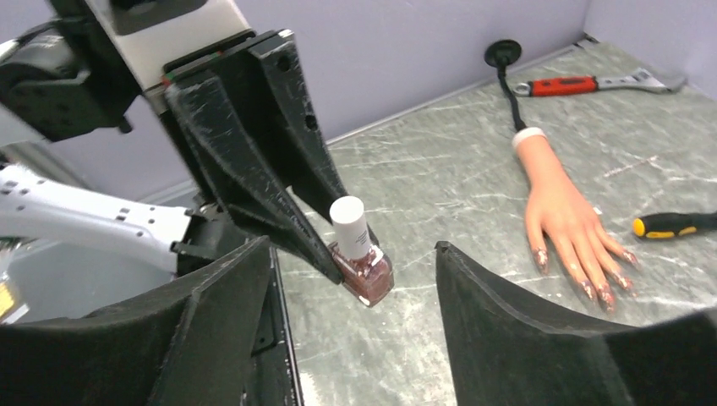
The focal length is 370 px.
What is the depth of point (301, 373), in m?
0.44
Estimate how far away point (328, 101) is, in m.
0.69
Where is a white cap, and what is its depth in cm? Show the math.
Position in the image: (347, 207)
Edges: (335, 231), (366, 224)
Size in pixels = sqrt((366 - 335)**2 + (231 - 224)**2) = 32 px
True size ~ 1.5 cm
Depth = focal length * true size / size in pixels = 370 * 1.5 / 32 = 17.3 cm
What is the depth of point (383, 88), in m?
0.71
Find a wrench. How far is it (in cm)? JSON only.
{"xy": [658, 84], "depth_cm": 58.6}
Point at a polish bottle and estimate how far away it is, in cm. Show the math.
Position in the image: (362, 260)
Edges: (335, 262), (374, 243)
Size in pixels = sqrt((374 - 335)**2 + (262 - 243)**2) = 43 px
True size ~ 2.3 cm
Depth = focal length * true size / size in pixels = 370 * 2.3 / 43 = 19.8 cm
